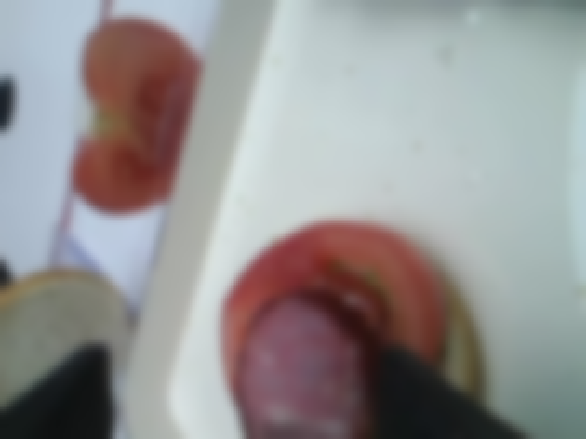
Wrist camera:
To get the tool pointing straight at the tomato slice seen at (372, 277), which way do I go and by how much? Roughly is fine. 4 cm to the right and 1 cm up should do it.
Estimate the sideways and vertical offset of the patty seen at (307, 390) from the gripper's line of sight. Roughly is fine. Move the gripper 2 cm to the right and 2 cm down.
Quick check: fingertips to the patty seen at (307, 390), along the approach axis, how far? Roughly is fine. About 2 cm.
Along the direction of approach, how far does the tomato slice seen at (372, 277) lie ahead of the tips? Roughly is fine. Something like 4 cm.
